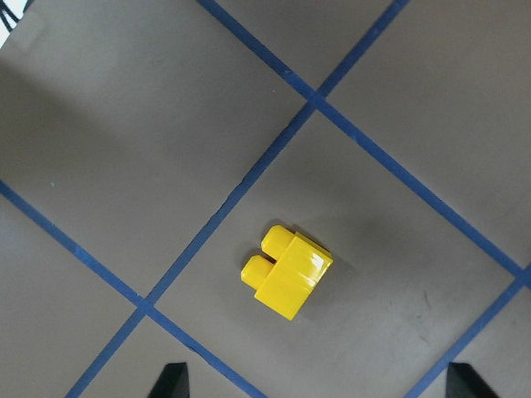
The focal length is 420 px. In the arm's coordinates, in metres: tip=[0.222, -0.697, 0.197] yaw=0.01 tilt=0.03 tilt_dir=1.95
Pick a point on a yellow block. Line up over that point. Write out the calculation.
Yellow block: at (283, 283)
Going straight down, the gripper lands at: (306, 271)
Gap right in the image ≈ -0.019 m
Gap up in the image ≈ -0.010 m
Image right, in the arm's axes = (cos(yaw), sin(yaw)) = (cos(0.01), sin(0.01)) = (1.000, 0.010)
Image up, in the arm's axes = (-sin(yaw), cos(yaw)) = (-0.010, 1.000)
Move = gap right × image right + gap up × image up = -0.019 × (1.000, 0.010) + (-0.010) × (-0.010, 1.000) = (-0.019, -0.010) m
New position = tip + move = (0.222, -0.697) + (-0.019, -0.010) = (0.203, -0.707) m
Length of the move = √((-0.019)² + (-0.010)²) = 0.021 m
Already lined up (within 0.02 m)? 0.021 ≥ 0.02, so no
